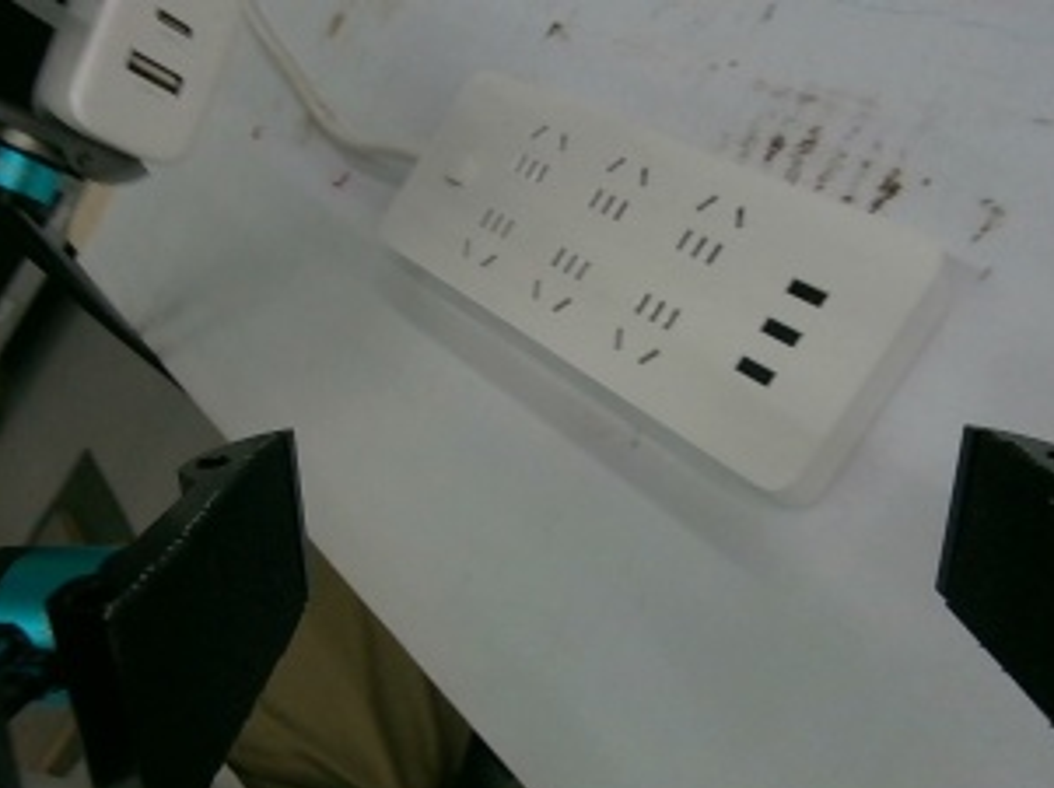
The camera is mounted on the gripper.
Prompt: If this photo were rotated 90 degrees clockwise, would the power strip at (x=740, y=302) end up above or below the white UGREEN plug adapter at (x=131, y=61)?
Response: Below

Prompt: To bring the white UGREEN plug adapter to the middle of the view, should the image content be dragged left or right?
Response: Right

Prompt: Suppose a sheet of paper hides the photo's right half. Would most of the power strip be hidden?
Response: Yes

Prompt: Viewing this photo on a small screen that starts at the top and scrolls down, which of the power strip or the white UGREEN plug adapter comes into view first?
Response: The white UGREEN plug adapter

